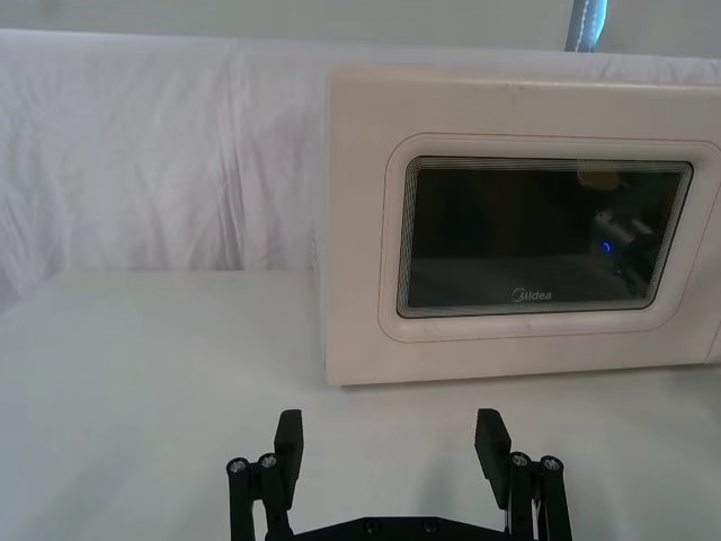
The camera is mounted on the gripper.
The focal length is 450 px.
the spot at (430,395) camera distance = 37.9 centimeters.
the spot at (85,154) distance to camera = 60.3 centimeters.
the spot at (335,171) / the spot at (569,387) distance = 28.0 centimeters.
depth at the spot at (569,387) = 39.2 centimeters.
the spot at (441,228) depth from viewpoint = 32.6 centimeters.
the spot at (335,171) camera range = 29.1 centimeters.
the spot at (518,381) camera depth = 39.6 centimeters.
